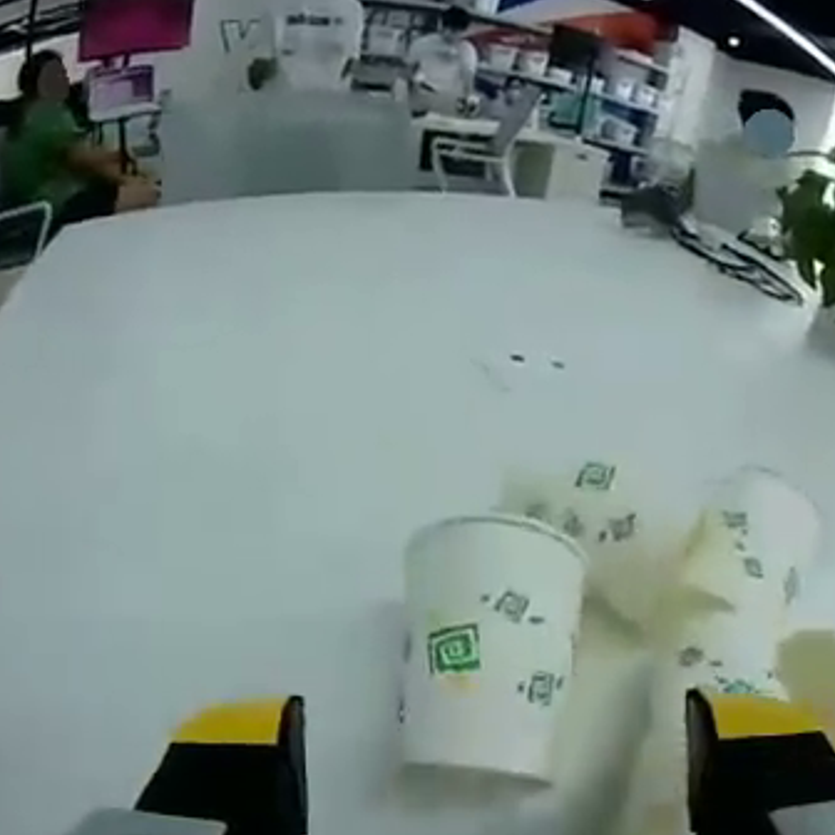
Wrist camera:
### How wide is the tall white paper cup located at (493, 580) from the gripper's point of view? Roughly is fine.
Approximately 5 centimetres.

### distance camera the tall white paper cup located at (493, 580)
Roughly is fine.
Approximately 16 centimetres.

